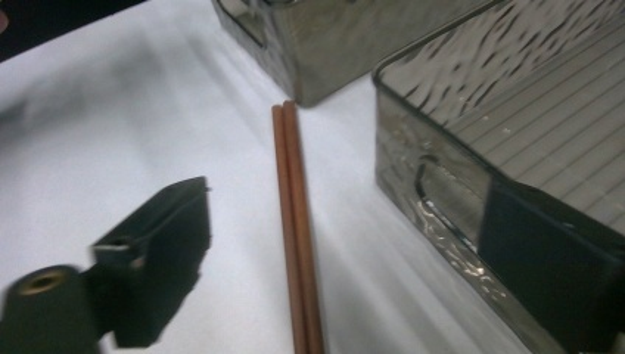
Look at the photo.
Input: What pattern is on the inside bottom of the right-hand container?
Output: Parallel ridges or lines
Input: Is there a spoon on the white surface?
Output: No, there isn't one
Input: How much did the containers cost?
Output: Can't tell from the photo
Input: whats closer to the camera point 369,73 or the brown chopsticks at 291,183
Output: The brown chopsticks at 291,183
